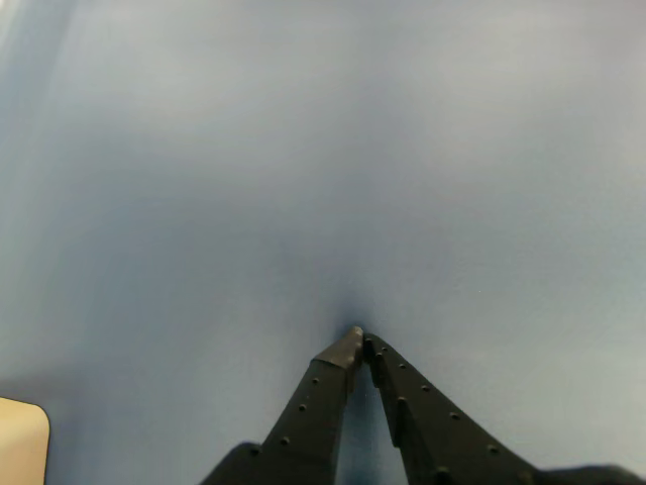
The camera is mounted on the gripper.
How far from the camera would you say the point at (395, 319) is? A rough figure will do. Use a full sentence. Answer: Seen from the camera, the point at (395, 319) lies at a depth of 14 centimetres.
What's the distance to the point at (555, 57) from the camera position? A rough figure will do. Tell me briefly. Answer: The depth at the point at (555, 57) is 16 centimetres.
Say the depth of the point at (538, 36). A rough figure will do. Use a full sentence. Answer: In this image, the depth of the point at (538, 36) is roughly 16 centimetres.
